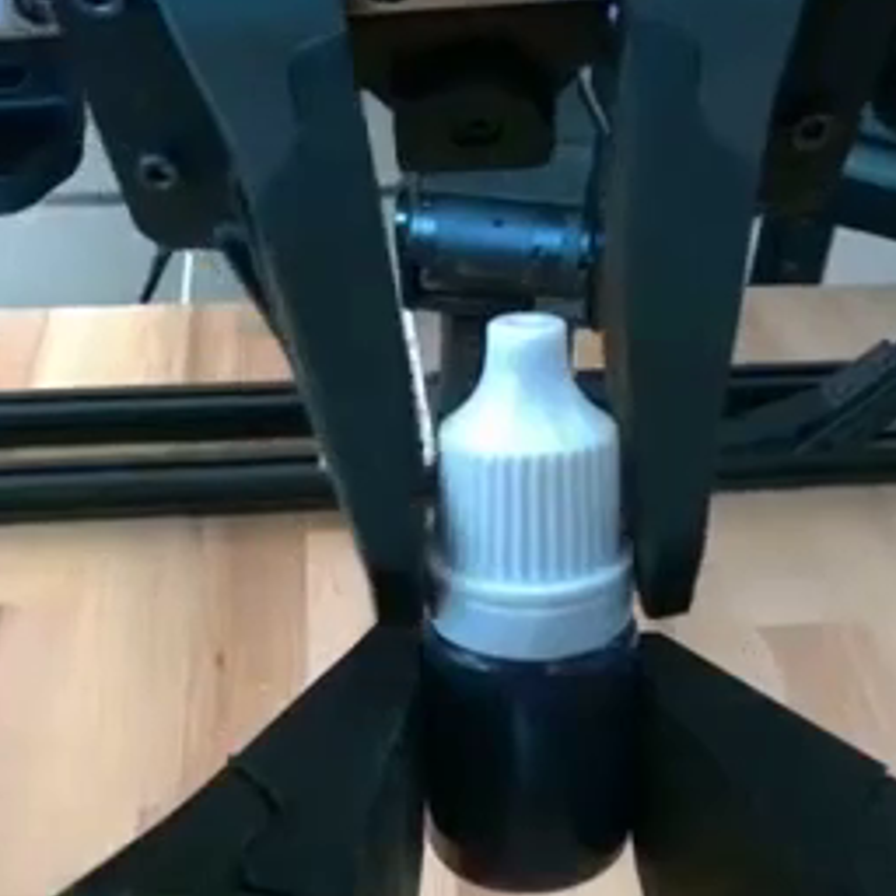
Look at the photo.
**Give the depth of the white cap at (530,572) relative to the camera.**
around 8.5 centimetres

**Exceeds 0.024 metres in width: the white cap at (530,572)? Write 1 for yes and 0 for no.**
0

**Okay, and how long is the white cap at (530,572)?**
around 2.8 centimetres

